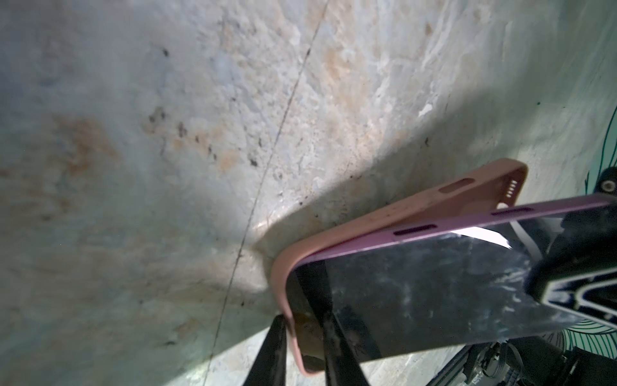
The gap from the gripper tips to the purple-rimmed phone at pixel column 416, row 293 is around 5.1 centimeters.
